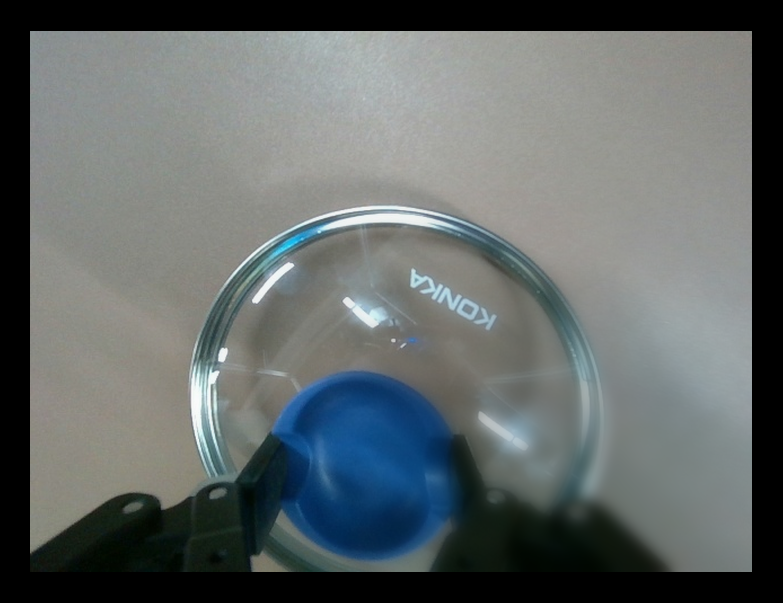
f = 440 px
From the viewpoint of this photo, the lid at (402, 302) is 188 millimeters away.
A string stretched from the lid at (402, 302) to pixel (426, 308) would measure 11 millimeters.
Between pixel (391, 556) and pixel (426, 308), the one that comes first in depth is pixel (391, 556).
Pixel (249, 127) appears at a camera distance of 201 millimeters.
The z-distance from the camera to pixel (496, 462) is 201 millimeters.
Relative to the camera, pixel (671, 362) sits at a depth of 198 millimeters.
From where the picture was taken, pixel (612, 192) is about 186 millimeters away.
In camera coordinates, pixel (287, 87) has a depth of 195 millimeters.
